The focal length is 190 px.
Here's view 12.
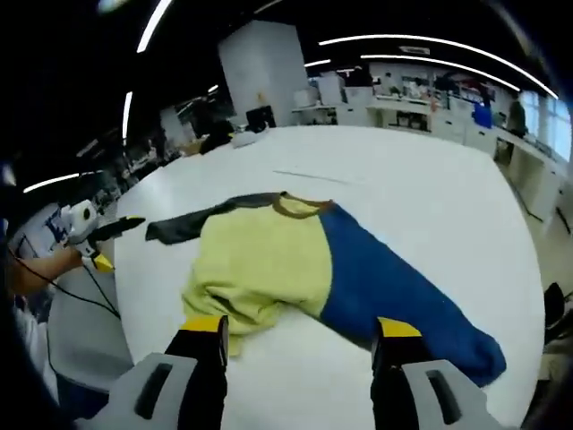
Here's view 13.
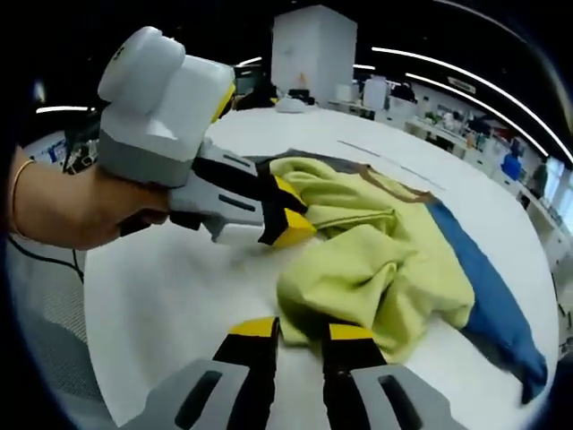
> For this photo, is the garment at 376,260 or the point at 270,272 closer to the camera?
the garment at 376,260
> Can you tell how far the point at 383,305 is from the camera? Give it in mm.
120 millimeters
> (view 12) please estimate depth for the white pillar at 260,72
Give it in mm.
2294 millimeters
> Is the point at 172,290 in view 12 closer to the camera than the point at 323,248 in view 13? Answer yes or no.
no
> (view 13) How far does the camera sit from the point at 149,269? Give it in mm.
142 millimeters
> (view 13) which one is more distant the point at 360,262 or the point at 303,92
the point at 303,92
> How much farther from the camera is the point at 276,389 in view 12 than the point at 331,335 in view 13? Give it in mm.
65 millimeters
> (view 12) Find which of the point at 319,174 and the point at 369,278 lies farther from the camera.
the point at 319,174
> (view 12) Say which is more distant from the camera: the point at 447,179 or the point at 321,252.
the point at 447,179
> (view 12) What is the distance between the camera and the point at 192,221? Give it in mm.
435 millimeters
